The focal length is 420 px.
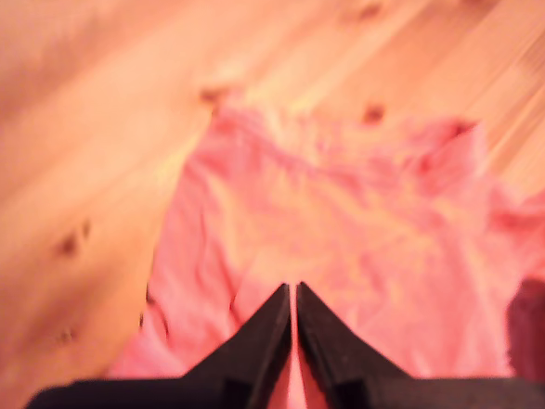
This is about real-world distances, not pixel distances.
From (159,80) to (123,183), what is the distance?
0.298ft

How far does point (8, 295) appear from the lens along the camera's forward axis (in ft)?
0.848

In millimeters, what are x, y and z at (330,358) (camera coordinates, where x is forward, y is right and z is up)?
(85, 12, -31)

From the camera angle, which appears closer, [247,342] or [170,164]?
[247,342]

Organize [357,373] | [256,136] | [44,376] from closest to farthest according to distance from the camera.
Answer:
[357,373] → [44,376] → [256,136]

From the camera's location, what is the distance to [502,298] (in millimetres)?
273

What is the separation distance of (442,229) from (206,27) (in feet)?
0.814

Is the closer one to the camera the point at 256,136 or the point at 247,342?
the point at 247,342

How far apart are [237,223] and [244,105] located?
3.88 inches

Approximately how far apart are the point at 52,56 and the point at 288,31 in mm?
188

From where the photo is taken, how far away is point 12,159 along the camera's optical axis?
0.295m

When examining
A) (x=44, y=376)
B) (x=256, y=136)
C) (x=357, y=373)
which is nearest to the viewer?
(x=357, y=373)

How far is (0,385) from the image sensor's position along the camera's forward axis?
0.782ft

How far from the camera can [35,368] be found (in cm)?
24.3

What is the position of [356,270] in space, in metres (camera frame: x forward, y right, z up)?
(0.279, 0.056, -0.044)

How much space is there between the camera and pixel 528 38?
37.8cm

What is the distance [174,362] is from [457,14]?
375 mm

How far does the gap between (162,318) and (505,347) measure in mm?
214

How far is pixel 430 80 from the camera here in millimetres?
349

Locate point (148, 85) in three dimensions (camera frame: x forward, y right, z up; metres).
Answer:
(0.326, -0.095, 0.091)

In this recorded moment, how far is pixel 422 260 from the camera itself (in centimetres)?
28.4

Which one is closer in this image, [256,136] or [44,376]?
[44,376]

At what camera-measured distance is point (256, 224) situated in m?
0.287
